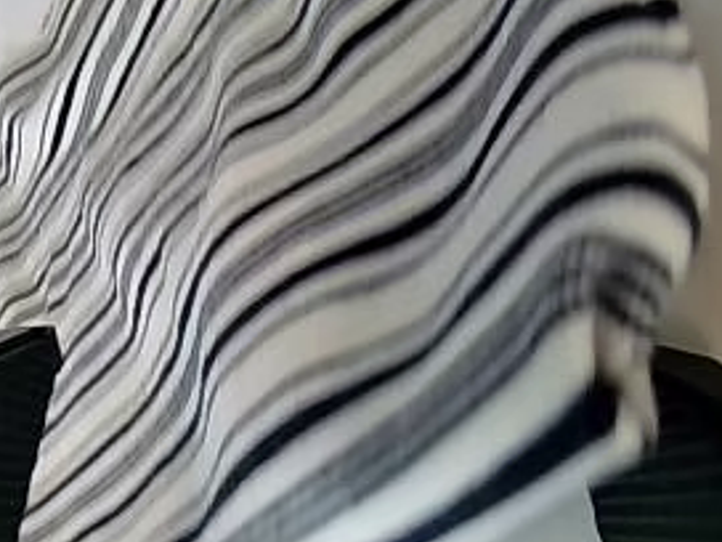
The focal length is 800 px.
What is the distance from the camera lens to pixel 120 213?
0.196 m

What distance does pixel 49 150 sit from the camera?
247 millimetres

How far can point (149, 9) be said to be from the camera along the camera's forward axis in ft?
0.665

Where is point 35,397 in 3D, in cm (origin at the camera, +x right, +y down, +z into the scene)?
(-3.8, 1.5, 9.1)

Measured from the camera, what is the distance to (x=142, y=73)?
0.657 feet

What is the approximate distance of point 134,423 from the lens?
0.172 meters

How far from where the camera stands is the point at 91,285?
0.673ft

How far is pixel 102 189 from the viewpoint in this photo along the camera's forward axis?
8.23 inches

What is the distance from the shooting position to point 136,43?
206 millimetres

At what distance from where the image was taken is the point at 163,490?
0.158 m
